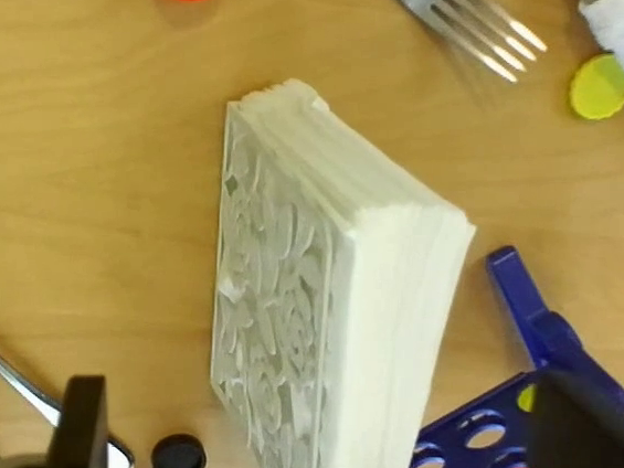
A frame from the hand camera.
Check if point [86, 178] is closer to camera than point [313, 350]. nope
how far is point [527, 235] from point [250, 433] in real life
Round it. 19 centimeters
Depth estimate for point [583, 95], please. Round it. 43 centimeters
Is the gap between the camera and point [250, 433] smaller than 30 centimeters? nope
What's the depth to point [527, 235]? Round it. 46 centimeters
